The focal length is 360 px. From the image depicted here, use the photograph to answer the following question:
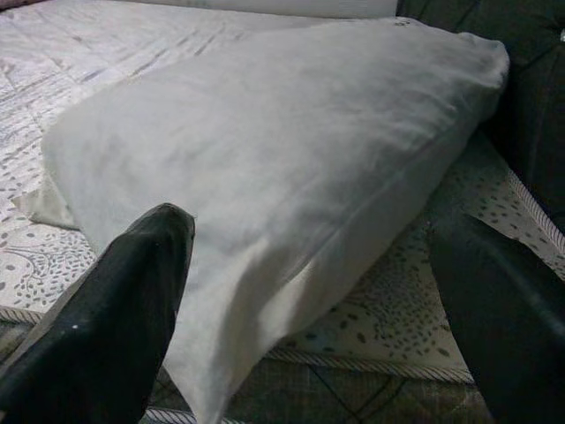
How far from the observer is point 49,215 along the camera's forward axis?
379 mm

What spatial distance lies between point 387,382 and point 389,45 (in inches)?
12.67

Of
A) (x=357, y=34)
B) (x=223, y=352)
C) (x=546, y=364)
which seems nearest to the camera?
(x=546, y=364)

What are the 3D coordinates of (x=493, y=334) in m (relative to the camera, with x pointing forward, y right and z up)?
(0.073, 0.043, -0.025)

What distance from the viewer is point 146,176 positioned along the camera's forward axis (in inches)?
9.21

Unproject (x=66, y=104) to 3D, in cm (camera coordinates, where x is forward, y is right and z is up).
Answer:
(60.2, -36.6, 17.5)

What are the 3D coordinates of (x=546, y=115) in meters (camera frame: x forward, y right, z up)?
(0.443, 0.324, 0.115)

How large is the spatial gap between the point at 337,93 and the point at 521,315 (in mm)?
245

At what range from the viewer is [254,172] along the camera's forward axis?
21.1 centimetres

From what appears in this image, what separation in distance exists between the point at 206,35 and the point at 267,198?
970 millimetres

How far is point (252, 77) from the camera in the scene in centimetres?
28.9

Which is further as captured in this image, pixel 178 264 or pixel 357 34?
pixel 357 34

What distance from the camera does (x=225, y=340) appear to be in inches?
6.69

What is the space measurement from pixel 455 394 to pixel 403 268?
11.4 cm

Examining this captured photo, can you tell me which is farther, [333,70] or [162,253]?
[333,70]

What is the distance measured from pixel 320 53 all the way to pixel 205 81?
113 millimetres

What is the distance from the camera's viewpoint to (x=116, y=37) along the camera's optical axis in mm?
953

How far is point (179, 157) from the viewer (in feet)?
0.761

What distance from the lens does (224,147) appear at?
0.229 m

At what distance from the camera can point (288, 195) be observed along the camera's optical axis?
199 millimetres

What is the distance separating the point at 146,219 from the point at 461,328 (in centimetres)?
7.9

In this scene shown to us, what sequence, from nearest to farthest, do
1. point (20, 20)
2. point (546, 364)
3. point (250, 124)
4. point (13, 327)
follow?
point (546, 364)
point (250, 124)
point (13, 327)
point (20, 20)

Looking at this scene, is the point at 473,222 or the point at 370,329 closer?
the point at 473,222
